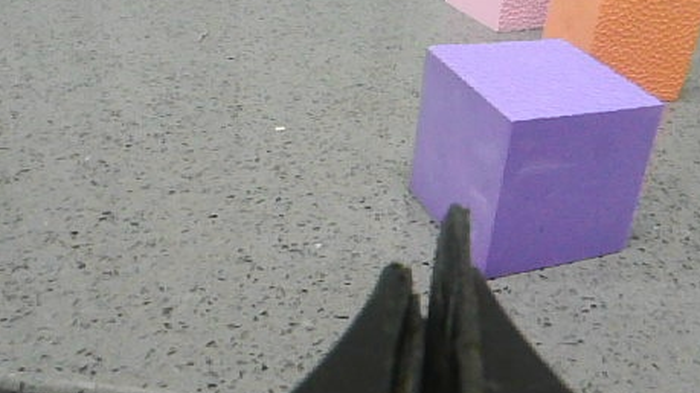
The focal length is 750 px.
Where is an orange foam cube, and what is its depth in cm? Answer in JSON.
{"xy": [629, 12], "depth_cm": 37.5}
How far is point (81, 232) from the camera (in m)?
0.240
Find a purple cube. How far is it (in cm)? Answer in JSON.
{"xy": [537, 137], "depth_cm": 22.6}
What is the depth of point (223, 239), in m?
0.247
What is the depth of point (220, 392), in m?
0.191
